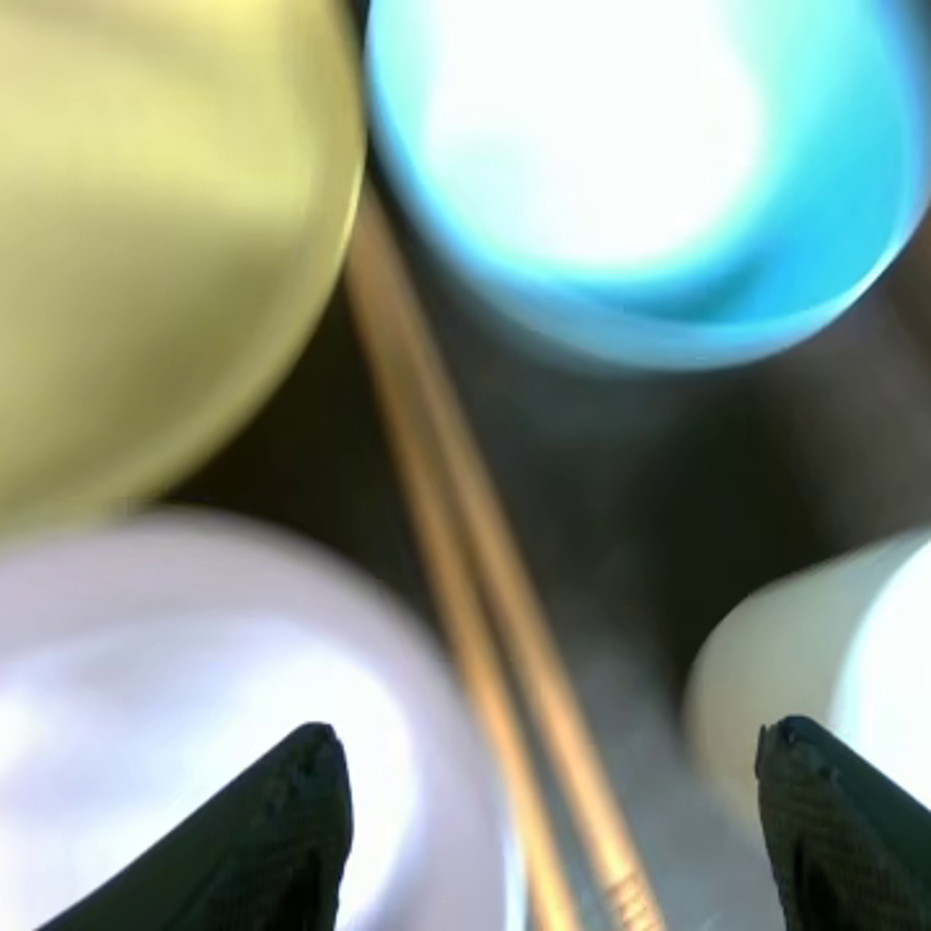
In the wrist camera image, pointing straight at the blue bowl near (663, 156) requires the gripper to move up.
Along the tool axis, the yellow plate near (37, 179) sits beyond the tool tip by 122mm.
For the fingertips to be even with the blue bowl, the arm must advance 159mm.
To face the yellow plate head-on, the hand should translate 112mm to the left and 48mm up.
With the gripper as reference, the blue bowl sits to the right.
